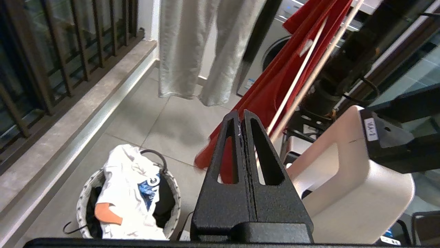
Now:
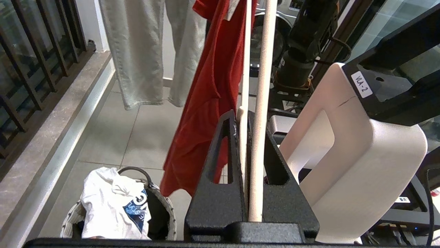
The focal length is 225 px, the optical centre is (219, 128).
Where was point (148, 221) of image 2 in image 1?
[156, 203]
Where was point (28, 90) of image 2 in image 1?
[82, 60]
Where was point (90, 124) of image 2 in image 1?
[123, 103]
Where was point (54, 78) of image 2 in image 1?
[105, 55]
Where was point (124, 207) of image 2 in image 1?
[138, 184]
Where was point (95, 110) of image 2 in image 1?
[130, 91]
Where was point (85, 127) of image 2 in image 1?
[119, 104]
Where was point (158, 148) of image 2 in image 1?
[178, 139]
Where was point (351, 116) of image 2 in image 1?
[355, 154]
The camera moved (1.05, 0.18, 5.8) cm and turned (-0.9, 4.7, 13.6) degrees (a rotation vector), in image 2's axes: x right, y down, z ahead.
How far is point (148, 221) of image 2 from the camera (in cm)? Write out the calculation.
Match in image 1: (156, 203)
Lens distortion: small
Corrected for the turn = (156, 203) rotated by (0.9, -4.7, -13.6) degrees = (156, 216)
Parallax in x = 156 - 148 = 8 px, too small to triangulate
Depth ≈ 81.8 cm
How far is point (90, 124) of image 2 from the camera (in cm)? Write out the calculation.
Match in image 1: (123, 103)
Lens distortion: small
Corrected for the turn = (123, 103) rotated by (0.9, -4.7, -13.6) degrees = (97, 125)
Parallax in x = 97 - 90 = 7 px, too small to triangulate
Depth ≈ 133.6 cm
